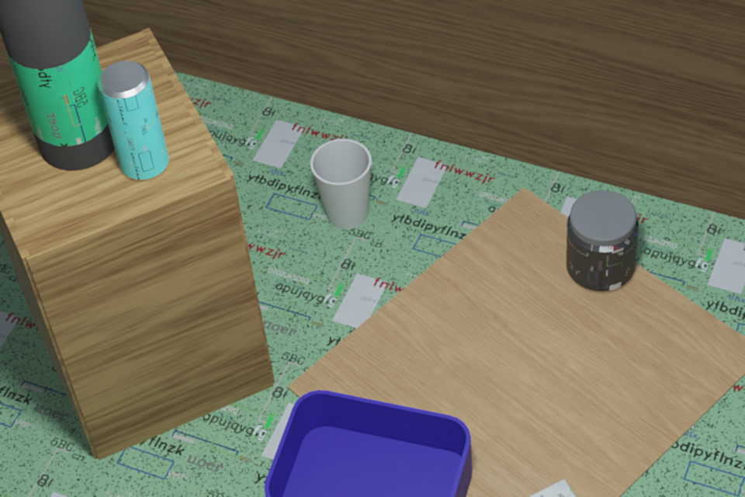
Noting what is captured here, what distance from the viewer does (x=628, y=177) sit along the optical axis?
3.473 metres

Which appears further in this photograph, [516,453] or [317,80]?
[317,80]

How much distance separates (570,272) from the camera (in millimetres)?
2215

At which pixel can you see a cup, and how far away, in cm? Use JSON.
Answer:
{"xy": [343, 181], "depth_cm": 231.6}

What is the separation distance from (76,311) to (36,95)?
0.824ft

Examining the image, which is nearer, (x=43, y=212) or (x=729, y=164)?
(x=43, y=212)

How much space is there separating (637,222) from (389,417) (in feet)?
1.320

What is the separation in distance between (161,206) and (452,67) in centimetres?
193.4

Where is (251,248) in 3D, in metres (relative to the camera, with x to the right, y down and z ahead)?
(-0.159, 0.001, 2.298)

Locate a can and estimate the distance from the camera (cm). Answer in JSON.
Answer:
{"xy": [133, 119], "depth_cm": 178.5}

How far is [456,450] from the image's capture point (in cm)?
206.5

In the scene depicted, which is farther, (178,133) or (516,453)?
(516,453)

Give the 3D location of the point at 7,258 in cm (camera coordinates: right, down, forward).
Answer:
(-48.6, 1.3, 231.8)

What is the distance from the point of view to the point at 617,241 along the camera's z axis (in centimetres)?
213.5

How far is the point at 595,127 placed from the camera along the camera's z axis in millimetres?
3562

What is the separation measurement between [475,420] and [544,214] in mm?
334

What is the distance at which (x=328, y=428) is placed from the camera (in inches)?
82.92

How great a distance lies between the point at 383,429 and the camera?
2.078 m

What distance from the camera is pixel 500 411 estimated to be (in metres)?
2.108
